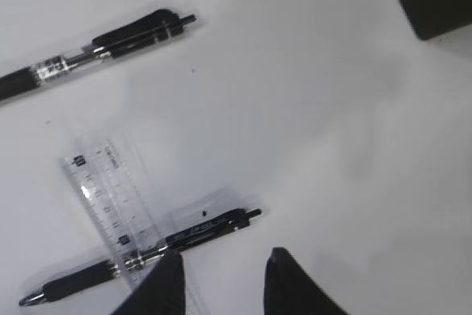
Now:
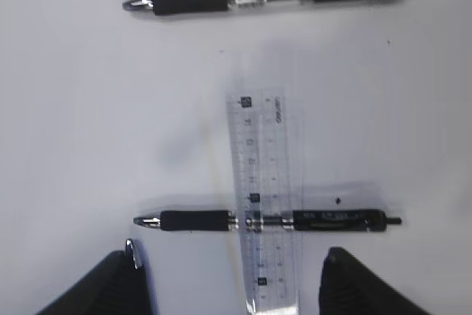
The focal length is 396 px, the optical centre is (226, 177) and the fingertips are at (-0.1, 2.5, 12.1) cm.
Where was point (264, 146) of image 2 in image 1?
[113, 193]
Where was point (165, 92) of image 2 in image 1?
[7, 177]
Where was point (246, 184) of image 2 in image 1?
[110, 231]
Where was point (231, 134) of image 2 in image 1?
[78, 193]
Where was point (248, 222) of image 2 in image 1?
[127, 263]
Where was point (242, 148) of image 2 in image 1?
[94, 201]
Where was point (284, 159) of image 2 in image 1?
[136, 197]
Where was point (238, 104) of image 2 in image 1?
[73, 164]
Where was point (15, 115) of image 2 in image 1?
out of view
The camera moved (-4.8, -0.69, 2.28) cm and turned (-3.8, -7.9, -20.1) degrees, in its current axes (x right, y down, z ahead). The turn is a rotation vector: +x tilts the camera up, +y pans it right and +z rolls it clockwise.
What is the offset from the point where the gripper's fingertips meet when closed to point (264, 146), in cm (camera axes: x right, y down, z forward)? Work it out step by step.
Match in image 1: (113, 193)
Lens distortion: small
With the camera's turn undone = (113, 193) rotated by (3.8, 7.9, 20.1) degrees = (175, 138)
Disparity in x = 175 − 264 = -89 px
Pixels from centre = 175 − 226 = -51 px
Depth = (focal length × move right − pixels from centre × move ahead) ÷ disparity = (396 × (-4.8) − (-51) × 2.28) ÷ (-89) = (-1900.8 − (-116.28)) ÷ (-89) = -1784.52 ÷ (-89) = 20.1 cm
Right of the camera = (x − centre x) × depth ÷ focal length = (264 − 226) × 20.1 ÷ 396 = 1.9 cm
Down from the camera = (y − centre y) × depth ÷ focal length = (146 − 177) × 20.1 ÷ 396 = -1.6 cm
Offset = (right, down, depth) − fingertips = (1.9, -1.6, 20.1) − (-0.1, 2.5, 12.1) = (2.0, -4.1, 8.0) cm
Would closing now pinch that exact spot? no
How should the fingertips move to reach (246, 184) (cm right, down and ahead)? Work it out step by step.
Match in image 1: (110, 231)
Lens distortion: small
With the camera's turn undone = (110, 231) rotated by (3.8, 7.9, 20.1) degrees = (160, 171)
Disparity in x = 160 − 246 = -86 px
Pixels from centre = 160 − 226 = -66 px
Depth = (focal length × move right − pixels from centre × move ahead) ÷ disparity = (396 × (-4.8) − (-66) × 2.28) ÷ (-86) = (-1900.8 − (-150.48)) ÷ (-86) = -1750.32 ÷ (-86) = 20.4 cm
Right of the camera = (x − centre x) × depth ÷ focal length = (246 − 226) × 20.4 ÷ 396 = 1.0 cm
Down from the camera = (y − centre y) × depth ÷ focal length = (184 − 177) × 20.4 ÷ 396 = 0.4 cm
Offset = (right, down, depth) − fingertips = (1.0, 0.4, 20.4) − (-0.1, 2.5, 12.1) = (1.1, -2.1, 8.3) cm
Would closing now pinch that exact spot? no
